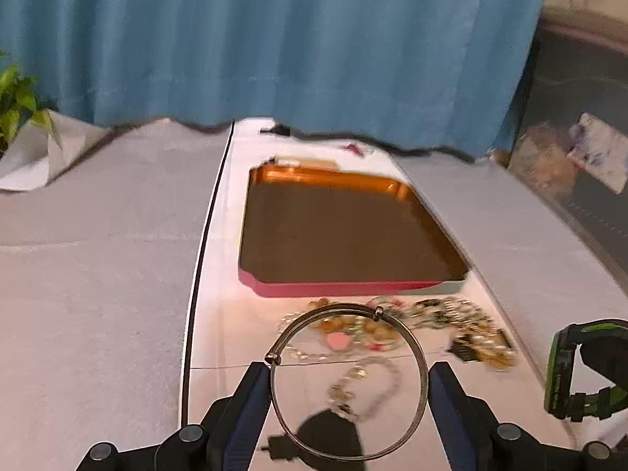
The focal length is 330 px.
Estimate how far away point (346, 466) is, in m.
0.197
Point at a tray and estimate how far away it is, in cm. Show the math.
Pixel: (320, 233)
Edge pixels: (243, 227), (455, 248)
Span in the image = √((455 − 243)² + (248 − 227)²) = 213 px
True span ≈ 26.0 cm
Depth = focal length × true span / span in the image = 330 × 26.0 / 213 = 40.3 cm
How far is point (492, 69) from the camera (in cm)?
55.4
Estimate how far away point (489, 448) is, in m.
0.070
